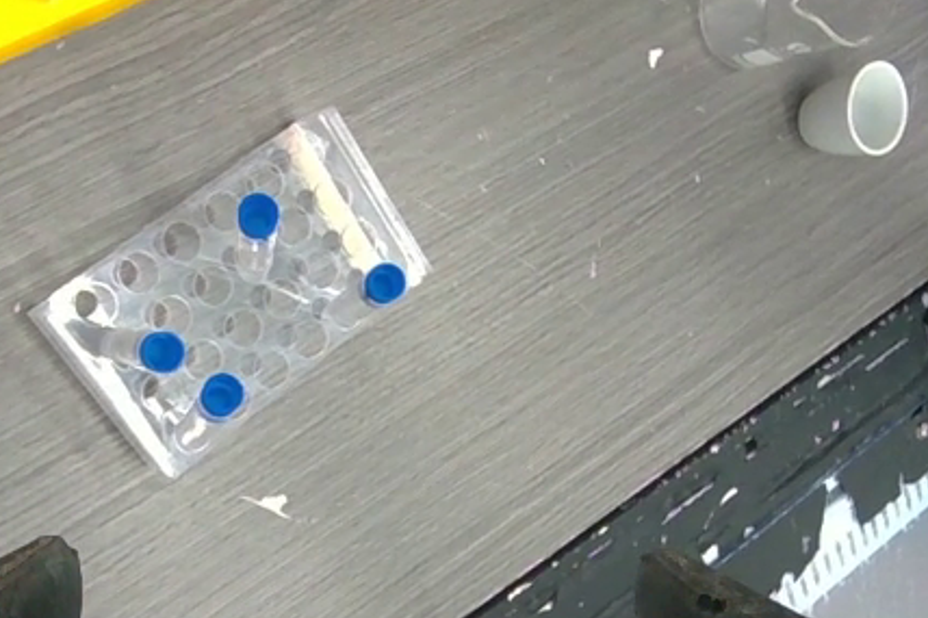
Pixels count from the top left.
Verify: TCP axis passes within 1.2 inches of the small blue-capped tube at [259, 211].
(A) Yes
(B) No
B
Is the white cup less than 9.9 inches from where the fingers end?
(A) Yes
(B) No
B
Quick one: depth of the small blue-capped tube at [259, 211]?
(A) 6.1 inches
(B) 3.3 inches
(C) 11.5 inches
C
